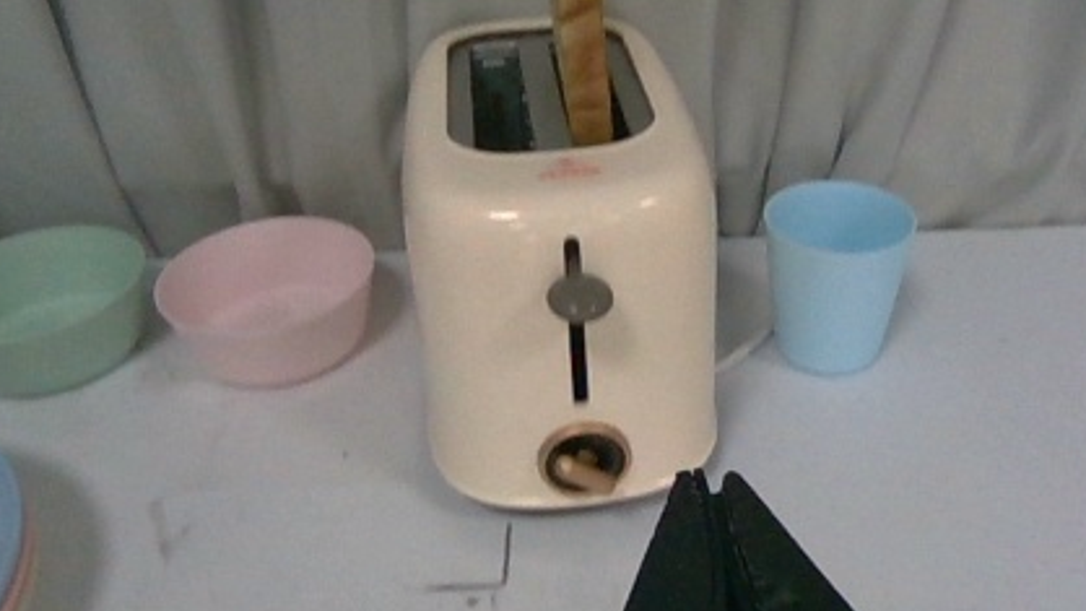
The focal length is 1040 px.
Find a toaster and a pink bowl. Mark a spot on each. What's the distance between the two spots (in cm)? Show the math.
Toaster: pixel (562, 261), depth: about 39.2 cm
Pink bowl: pixel (266, 297), depth: about 61.2 cm
Offset across the image: about 18.1 cm
Depth offset = 61.2 - 39.2 = 22.0 cm
Total distance = sqrt(offset across the image^2 + depth offset^2) = sqrt(18.1^2 + 22.0^2) = 28.5 cm
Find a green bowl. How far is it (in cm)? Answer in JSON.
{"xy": [53, 292], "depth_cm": 61.2}
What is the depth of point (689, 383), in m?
0.443
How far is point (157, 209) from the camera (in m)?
0.643
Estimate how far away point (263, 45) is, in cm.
56.8
